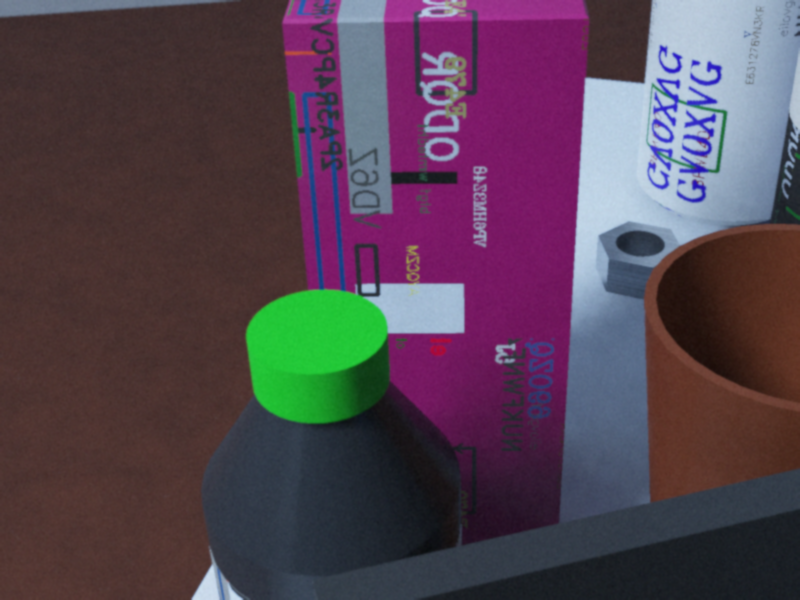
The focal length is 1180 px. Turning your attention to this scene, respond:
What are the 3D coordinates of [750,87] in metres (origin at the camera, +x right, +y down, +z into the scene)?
(0.147, -0.089, 0.494)

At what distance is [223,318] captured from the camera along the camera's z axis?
1766 mm

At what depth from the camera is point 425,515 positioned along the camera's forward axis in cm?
25.8

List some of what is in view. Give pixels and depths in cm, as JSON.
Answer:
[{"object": "box", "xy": [453, 216], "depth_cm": 29.3}, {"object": "bottle", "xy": [324, 457], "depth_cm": 24.8}]

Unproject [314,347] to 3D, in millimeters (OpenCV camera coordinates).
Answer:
(-18, 10, 245)

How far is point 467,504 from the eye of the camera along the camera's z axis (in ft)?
1.147

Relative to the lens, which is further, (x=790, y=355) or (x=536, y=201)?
(x=790, y=355)

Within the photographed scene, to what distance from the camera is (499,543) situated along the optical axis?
225mm

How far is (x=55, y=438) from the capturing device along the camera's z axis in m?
1.557

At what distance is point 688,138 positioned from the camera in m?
0.518

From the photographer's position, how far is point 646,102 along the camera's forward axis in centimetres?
53.8

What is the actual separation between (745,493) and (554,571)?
43 mm

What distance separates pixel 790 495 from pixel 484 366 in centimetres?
10.4

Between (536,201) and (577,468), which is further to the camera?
(577,468)

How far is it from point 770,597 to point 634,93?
45.2 centimetres

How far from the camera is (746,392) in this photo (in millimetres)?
267

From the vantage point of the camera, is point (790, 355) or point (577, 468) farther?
point (577, 468)

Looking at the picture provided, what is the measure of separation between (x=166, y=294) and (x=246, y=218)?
0.242 metres
